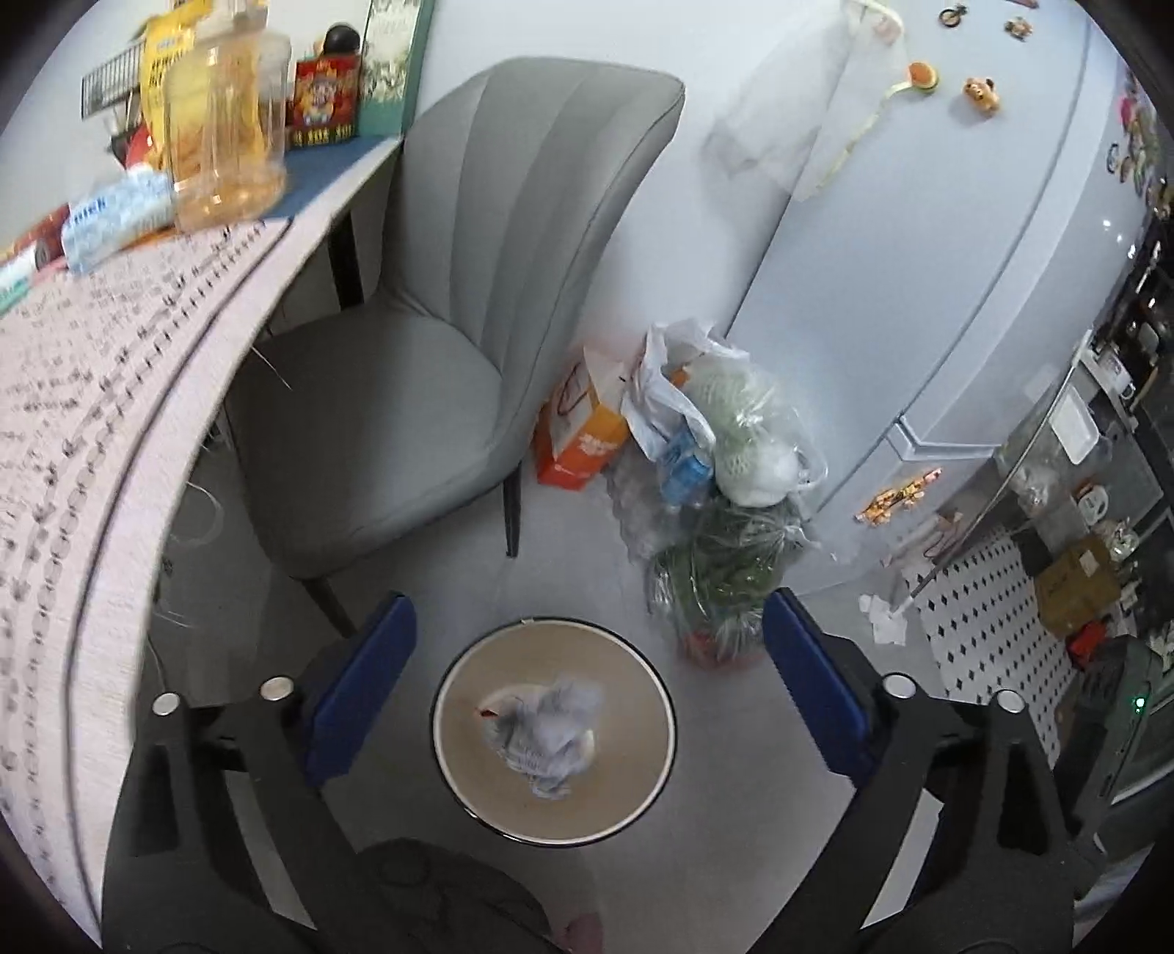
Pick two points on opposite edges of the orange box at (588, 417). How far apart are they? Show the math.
True size ≈ 32.5 cm
Edges: (543, 482), (623, 367)
Apparent size = √((623 - 543)² + (482 - 367)²) = 140 px
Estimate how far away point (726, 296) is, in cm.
95.8
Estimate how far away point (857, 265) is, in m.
0.614
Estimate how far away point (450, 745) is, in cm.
38.0
